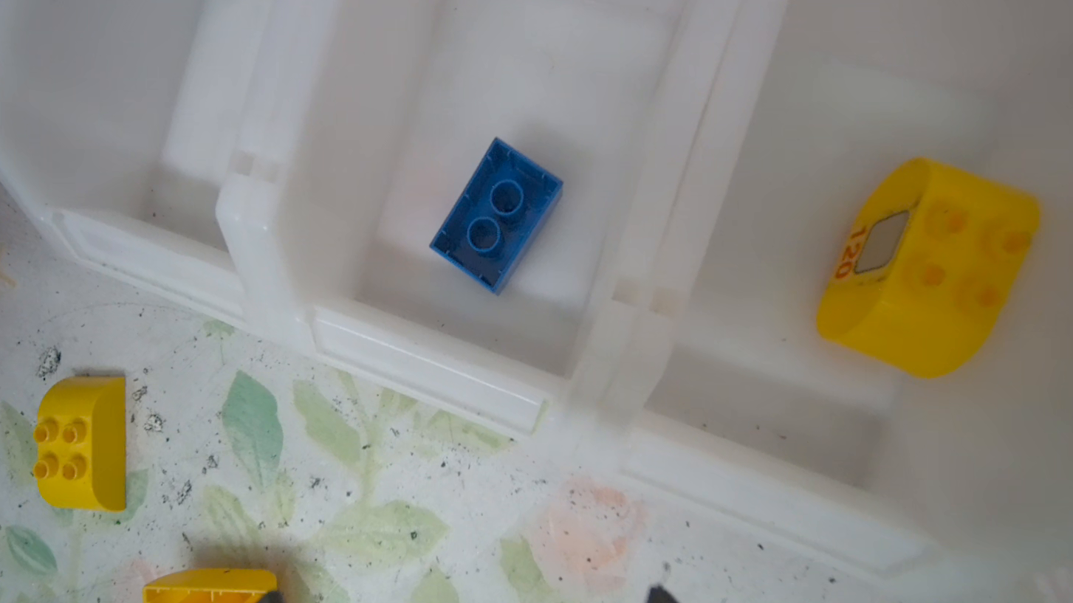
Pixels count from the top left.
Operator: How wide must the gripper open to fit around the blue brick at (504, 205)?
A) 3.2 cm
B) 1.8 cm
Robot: A)
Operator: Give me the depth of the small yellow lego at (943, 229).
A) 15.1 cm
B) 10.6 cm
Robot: A)
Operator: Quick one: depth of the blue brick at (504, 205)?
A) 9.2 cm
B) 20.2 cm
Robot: B)
